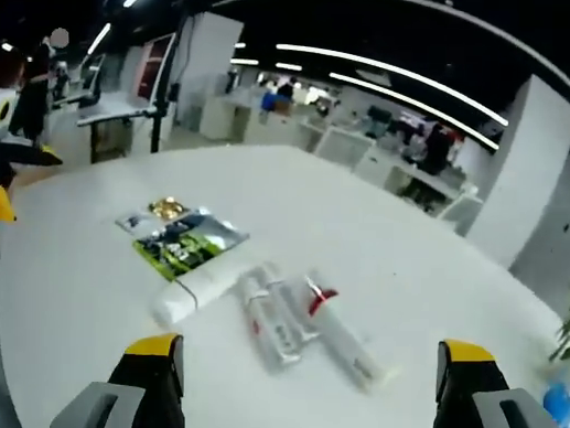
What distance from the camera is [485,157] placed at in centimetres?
330.2

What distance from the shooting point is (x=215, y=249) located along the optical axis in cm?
33.2

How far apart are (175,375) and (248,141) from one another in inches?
120.47

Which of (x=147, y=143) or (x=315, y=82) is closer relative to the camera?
(x=147, y=143)

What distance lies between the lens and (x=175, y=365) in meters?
0.07

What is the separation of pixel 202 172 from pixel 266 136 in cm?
229.7

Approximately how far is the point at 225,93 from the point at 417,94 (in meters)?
3.67

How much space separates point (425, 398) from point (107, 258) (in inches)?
17.89

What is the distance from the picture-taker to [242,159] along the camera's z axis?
0.75m

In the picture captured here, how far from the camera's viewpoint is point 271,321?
22.0 centimetres

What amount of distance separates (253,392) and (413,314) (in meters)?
0.28

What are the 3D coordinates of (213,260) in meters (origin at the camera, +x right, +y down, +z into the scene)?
(-0.093, 0.059, 0.287)

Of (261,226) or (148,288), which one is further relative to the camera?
(261,226)

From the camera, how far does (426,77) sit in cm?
328.3

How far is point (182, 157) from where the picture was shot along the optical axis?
2.108ft

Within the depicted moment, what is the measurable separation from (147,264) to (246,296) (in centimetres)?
14.7

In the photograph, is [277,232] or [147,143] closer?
[277,232]

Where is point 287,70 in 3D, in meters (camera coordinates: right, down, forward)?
(-0.010, -3.209, 4.478)

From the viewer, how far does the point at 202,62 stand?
3285mm

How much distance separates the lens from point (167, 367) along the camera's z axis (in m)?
0.07

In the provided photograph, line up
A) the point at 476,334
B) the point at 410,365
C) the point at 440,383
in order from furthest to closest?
the point at 476,334, the point at 410,365, the point at 440,383

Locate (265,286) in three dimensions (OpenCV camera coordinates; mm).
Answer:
(-24, 85, 265)

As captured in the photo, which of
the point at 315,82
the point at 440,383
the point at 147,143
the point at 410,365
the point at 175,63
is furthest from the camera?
the point at 315,82
